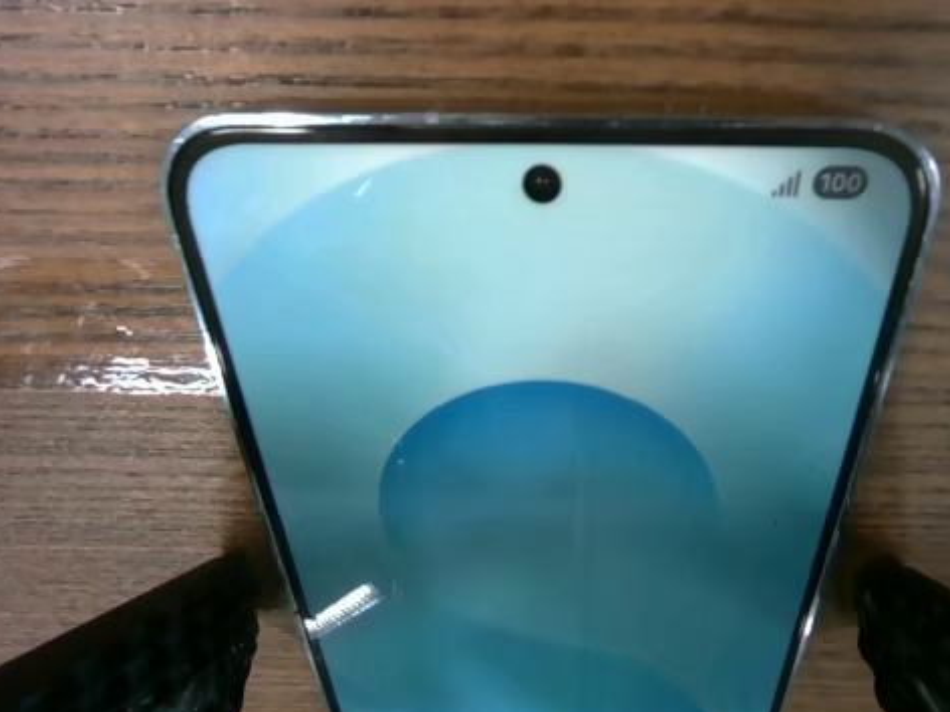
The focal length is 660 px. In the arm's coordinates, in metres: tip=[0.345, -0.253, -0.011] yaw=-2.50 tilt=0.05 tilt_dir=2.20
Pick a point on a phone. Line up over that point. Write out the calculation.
Phone: at (552, 314)
Going straight down, the gripper lands at: (561, 595)
Error right in the image ≈ -0.001 m
Error up in the image ≈ 0.048 m
Image right, in the arm's axes = (cos(yaw), sin(yaw)) = (cos(-2.50), sin(-2.50)) = (-0.801, -0.598)
Image up, in the arm's axes = (-sin(yaw), cos(yaw)) = (0.598, -0.801)
Move = error right × image right + error up × image up = -0.001 × (-0.801, -0.598) + 0.048 × (0.598, -0.801) = (0.030, -0.038) m
Target = tip + move = (0.345, -0.253) + (0.030, -0.038) = (0.375, -0.291) m
Length of the move = √(0.030² + (-0.038)²) = 0.048 m
Lined up before moving (within 0.02 m)? 0.048 ≥ 0.02, so no
